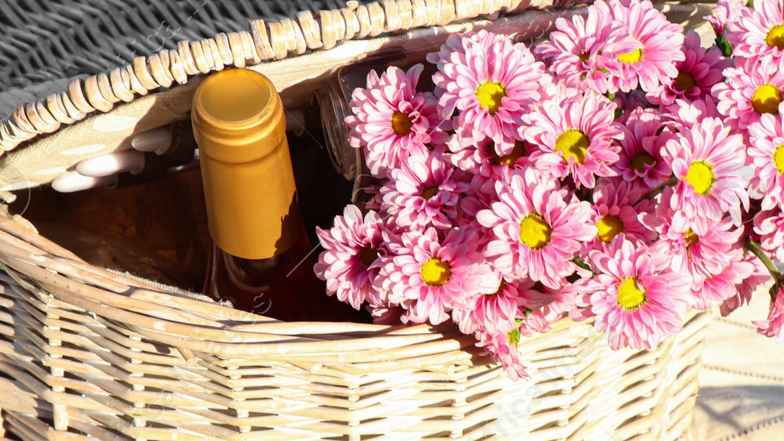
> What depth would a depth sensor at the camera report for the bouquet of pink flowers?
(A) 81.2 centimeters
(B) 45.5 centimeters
A
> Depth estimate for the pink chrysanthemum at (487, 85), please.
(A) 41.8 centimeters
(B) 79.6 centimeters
B
